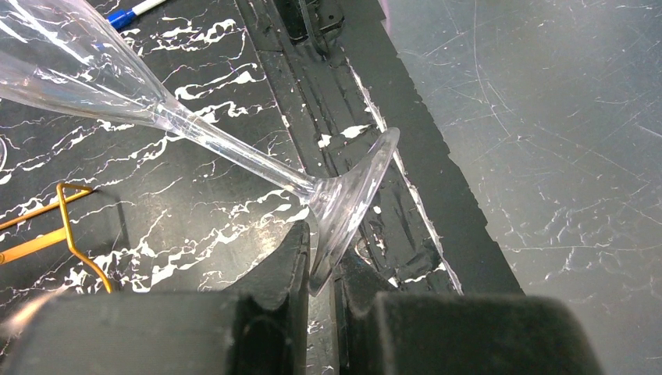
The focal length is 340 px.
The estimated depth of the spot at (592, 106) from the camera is 0.352 m.
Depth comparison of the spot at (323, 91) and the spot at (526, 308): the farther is the spot at (323, 91).
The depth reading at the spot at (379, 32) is 0.393 m.
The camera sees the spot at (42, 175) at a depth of 0.394 m.
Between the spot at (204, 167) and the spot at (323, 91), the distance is 0.159 m.
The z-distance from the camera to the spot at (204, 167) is 0.377 m.
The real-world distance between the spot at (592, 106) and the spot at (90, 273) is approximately 0.566 m.
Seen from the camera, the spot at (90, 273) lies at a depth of 0.361 m.
